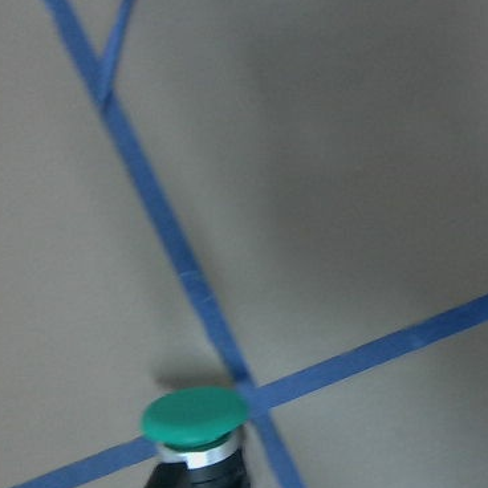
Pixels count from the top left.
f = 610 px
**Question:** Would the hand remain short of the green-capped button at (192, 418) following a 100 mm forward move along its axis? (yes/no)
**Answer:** No.

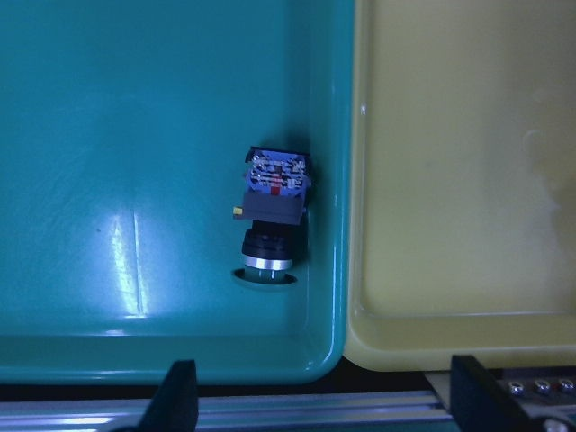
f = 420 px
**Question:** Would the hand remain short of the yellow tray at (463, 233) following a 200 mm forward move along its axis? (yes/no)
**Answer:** No.

